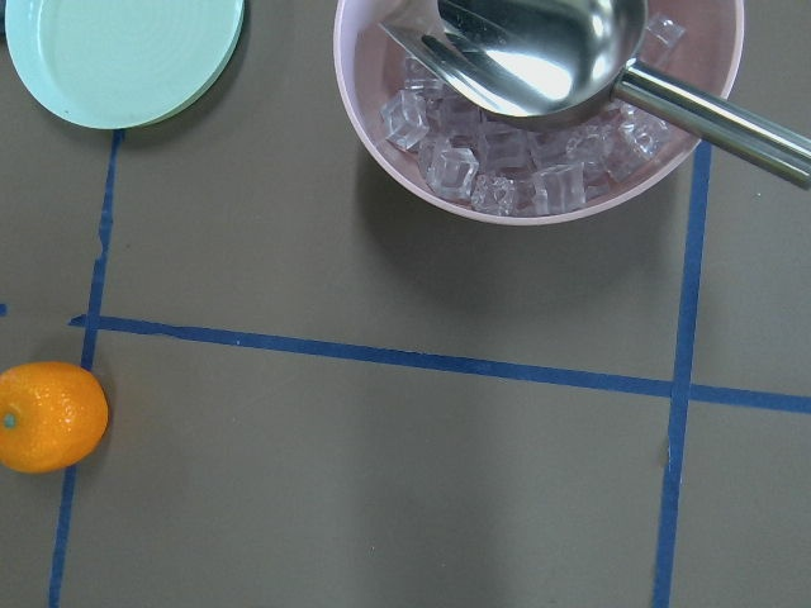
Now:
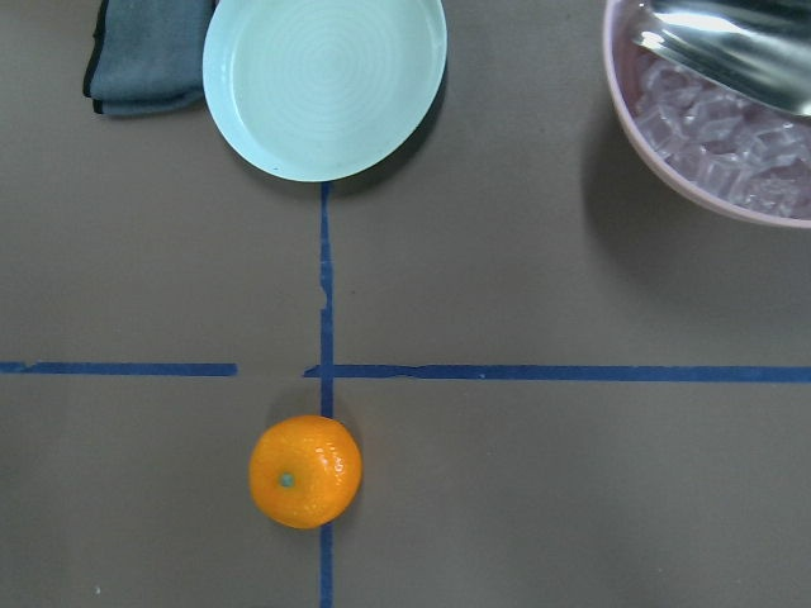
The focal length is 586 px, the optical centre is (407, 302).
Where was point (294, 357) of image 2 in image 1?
[63, 304]
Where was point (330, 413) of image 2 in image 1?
[89, 364]
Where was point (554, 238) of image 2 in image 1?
[323, 215]
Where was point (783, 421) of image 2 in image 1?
[505, 415]
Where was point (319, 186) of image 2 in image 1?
[112, 135]
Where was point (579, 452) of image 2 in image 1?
[317, 427]
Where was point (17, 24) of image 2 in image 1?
out of view
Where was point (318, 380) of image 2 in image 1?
[83, 330]
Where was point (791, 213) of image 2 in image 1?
[511, 212]
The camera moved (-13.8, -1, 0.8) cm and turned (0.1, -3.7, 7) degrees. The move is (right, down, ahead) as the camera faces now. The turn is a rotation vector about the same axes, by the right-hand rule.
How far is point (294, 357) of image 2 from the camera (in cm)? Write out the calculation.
Match in image 1: (63, 304)
Lens distortion: small
Without the rotation = (63, 304) rotated by (-0.1, 3.7, -7) degrees = (115, 343)
Shift in x = 115 - 294 = -179 px
Pixels from centre = 115 - 407 = -292 px
Depth = (focal length × move right - pixels from centre × move ahead) / shift = (586 × (-13.8) - (-292) × 0.8) / (-179) = (-8086.8 - (-233.6)) / (-179) = -7853.2 / (-179) = 43.9 cm
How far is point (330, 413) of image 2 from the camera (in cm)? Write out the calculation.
Match in image 1: (89, 364)
Lens distortion: small
Without the rotation = (89, 364) rotated by (-0.1, 3.7, -7) degrees = (146, 398)
Shift in x = 146 - 330 = -184 px
Pixels from centre = 146 - 407 = -261 px
Depth = (focal length × move right - pixels from centre × move ahead) / shift = (586 × (-13.8) - (-261) × 0.8) / (-184) = (-8086.8 - (-208.8)) / (-184) = -7878 / (-184) = 42.8 cm
